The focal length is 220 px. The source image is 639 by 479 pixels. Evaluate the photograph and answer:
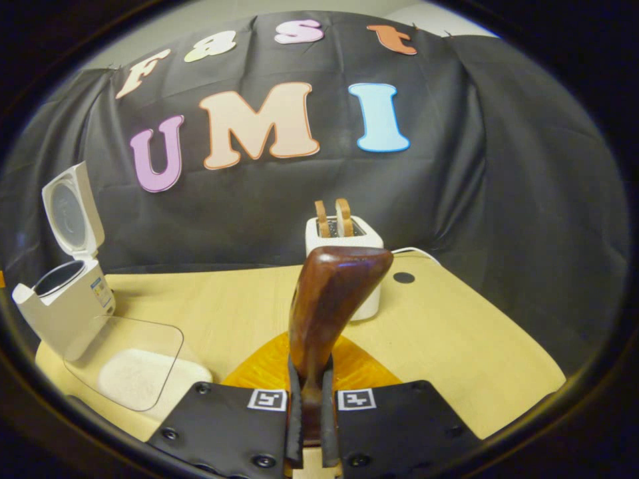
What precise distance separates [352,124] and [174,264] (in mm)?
402

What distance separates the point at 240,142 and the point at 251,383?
0.305 meters

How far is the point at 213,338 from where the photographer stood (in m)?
0.148

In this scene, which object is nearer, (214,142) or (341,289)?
(341,289)

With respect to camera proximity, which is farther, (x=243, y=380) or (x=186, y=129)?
(x=186, y=129)

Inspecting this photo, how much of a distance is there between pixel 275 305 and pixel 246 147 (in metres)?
0.237

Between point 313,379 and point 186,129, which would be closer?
point 313,379

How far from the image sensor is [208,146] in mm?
253

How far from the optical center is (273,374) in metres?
0.081

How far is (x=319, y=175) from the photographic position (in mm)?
282

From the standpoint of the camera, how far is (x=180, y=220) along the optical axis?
0.295 meters

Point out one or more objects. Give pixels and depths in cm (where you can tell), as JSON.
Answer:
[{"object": "brown wooden spoon", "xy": [331, 303], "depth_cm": 7.2}, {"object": "wooden table", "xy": [458, 346], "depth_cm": 12.2}, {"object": "white toaster", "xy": [367, 238]}]

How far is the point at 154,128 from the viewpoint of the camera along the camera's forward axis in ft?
0.749

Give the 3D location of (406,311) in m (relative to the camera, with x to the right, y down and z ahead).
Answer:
(0.082, 0.076, 0.176)

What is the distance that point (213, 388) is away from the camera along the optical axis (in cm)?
5.7

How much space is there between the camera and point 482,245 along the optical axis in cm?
32.3

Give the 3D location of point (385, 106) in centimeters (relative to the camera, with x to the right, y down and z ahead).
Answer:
(10.3, -23.1, 25.4)

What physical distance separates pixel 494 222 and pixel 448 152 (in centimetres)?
16.2
